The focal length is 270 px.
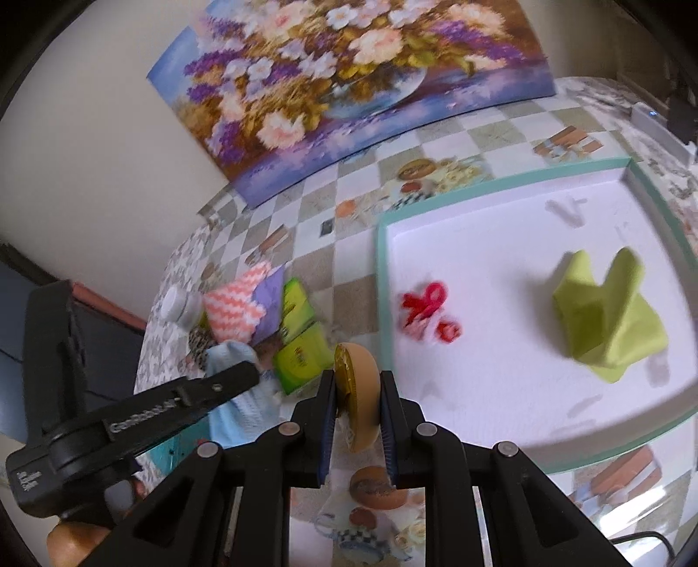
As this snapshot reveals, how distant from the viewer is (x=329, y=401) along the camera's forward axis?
0.309 ft

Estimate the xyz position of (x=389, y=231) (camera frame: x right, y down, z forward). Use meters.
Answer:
(0.035, -0.075, 0.258)

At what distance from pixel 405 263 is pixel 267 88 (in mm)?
350

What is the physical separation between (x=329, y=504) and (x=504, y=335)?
0.21 meters

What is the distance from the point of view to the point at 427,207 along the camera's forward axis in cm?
23.1

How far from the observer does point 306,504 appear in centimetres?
20.1

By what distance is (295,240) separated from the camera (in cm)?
35.8

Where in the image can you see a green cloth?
(607,314)

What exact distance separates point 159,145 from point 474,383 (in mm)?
737

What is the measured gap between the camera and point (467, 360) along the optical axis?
0.606 feet

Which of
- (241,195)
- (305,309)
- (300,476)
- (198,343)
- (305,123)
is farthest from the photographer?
(241,195)

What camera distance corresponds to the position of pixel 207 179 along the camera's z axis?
1.711ft

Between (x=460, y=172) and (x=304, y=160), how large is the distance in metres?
0.26

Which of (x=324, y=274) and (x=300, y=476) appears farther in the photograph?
(x=324, y=274)

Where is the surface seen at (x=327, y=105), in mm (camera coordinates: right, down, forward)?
(-39, -300, 315)

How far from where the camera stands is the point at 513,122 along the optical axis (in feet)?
0.78

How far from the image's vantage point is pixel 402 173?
0.988 ft

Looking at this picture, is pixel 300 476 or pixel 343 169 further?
pixel 343 169
